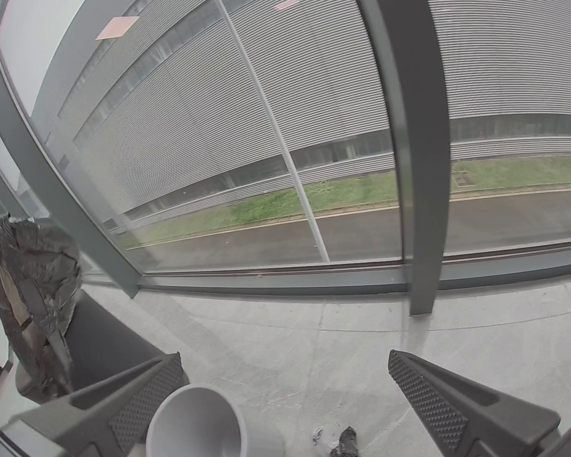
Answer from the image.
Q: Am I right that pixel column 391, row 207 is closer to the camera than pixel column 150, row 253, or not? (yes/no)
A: Yes
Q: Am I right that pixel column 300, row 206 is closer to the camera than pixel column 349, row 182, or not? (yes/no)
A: No
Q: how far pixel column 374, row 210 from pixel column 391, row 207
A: 0.04 m
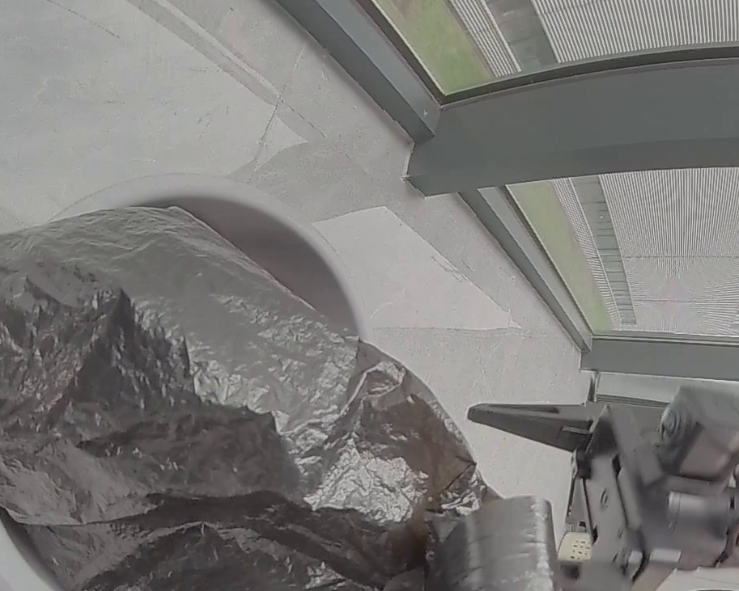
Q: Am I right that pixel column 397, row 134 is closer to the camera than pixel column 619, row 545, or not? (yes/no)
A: No
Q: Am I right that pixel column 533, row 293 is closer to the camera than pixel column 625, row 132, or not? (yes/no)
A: No
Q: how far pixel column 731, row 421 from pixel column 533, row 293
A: 1.16 m
